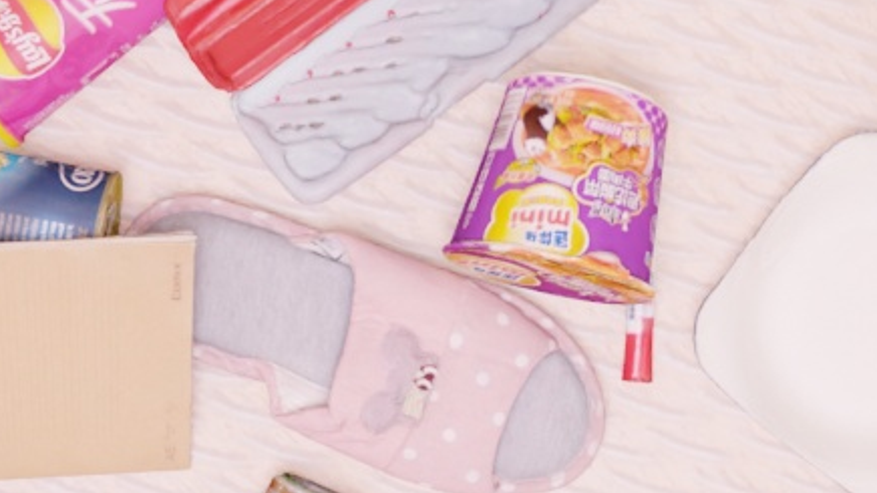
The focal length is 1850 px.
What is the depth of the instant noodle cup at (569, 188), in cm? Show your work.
Opposite edges: (554, 74), (554, 294)
Actual span ≈ 11.2 cm
Span in the image = 294 - 74 = 220 px
Depth = focal length · actual span / span in the image = 1850 · 11.2 / 220 = 94.2 cm
